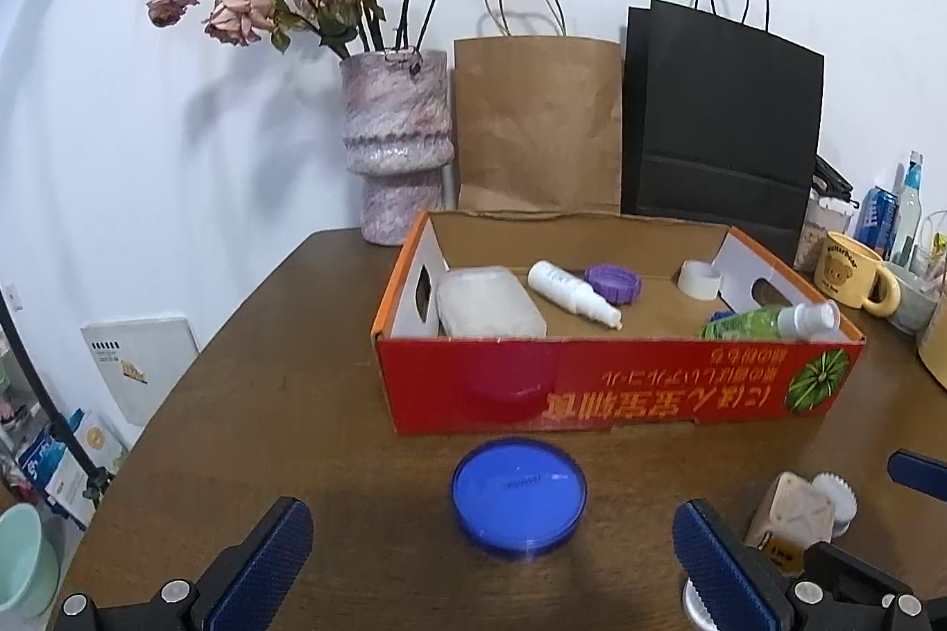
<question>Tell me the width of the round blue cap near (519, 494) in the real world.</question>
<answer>around 0.065 m</answer>
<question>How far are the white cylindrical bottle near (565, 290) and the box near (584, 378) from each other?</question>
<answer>around 0.149 m</answer>
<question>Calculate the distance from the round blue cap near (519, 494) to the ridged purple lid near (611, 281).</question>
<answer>around 0.242 m</answer>
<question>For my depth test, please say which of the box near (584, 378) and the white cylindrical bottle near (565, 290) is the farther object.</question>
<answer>the white cylindrical bottle</answer>
